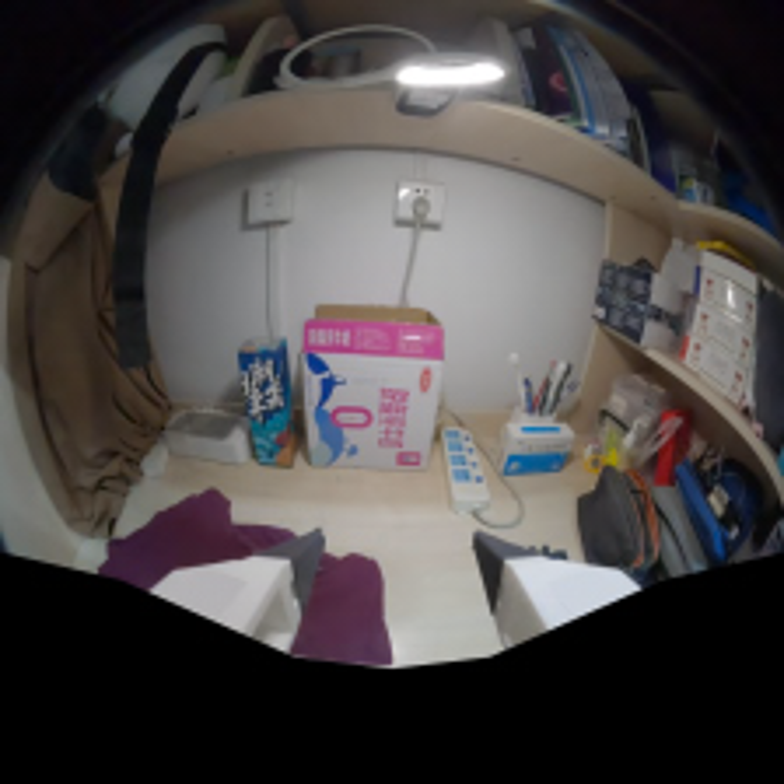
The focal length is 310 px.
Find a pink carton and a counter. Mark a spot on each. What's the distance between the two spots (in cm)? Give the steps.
Pink carton: at (372, 390), depth ≈ 49.0 cm
Counter: at (421, 509), depth ≈ 48.3 cm
Difference in the image plane ≈ 21.3 cm
Depth difference = 49.0 − 48.3 = 0.7 cm
Distance = √(difference in the image plane² + depth difference²) = √(21.3² + 0.7²) = 21.3 cm
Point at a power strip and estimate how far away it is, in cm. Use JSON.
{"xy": [467, 470], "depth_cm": 52.7}
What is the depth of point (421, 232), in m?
0.544
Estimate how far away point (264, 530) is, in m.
0.402
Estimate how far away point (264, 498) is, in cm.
47.3
